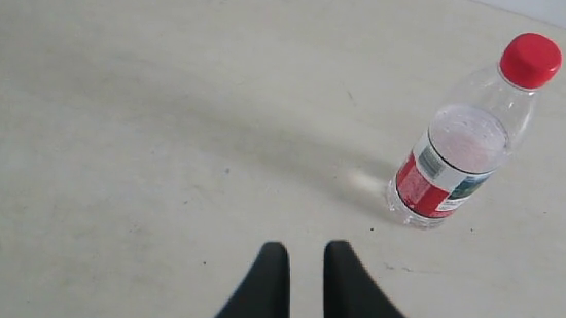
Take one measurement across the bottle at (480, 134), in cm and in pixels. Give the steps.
Physical span ~ 6.0 cm
Opposite edges: (442, 108), (510, 154)
Span in pixels = sqrt((510 - 442)**2 + (154 - 108)**2) = 82 px
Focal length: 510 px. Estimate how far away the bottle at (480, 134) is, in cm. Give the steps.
Distance = focal length * physical span / span in pixels = 510 * 6.0 / 82 = 37.3 cm
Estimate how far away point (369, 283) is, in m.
0.09
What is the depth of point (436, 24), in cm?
64.3
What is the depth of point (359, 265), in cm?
10.1
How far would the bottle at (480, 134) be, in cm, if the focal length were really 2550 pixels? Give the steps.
Distance = focal length * physical span / span in pixels = 2550 * 6.0 / 82 = 186.6 cm
